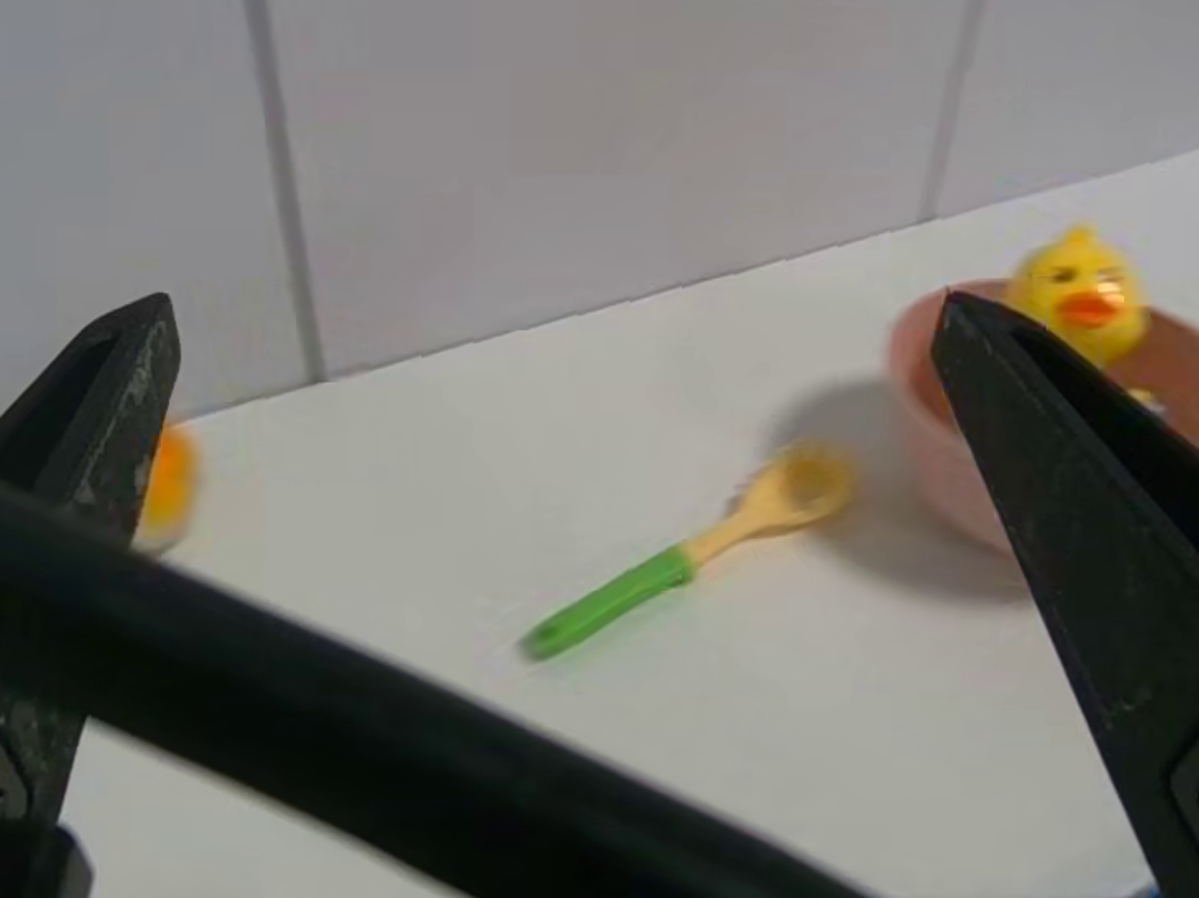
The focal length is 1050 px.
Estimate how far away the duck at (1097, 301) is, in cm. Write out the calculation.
Real span ≈ 5.3 cm
Opposite edges: (1034, 254), (1144, 336)
Span in the image = √((1144 - 1034)² + (336 - 254)²) = 137 px
Depth = focal length · real span / span in the image = 1050 · 5.3 / 137 = 40.6 cm
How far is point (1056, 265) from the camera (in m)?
0.42
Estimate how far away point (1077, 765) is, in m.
0.37
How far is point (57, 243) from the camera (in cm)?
48.2
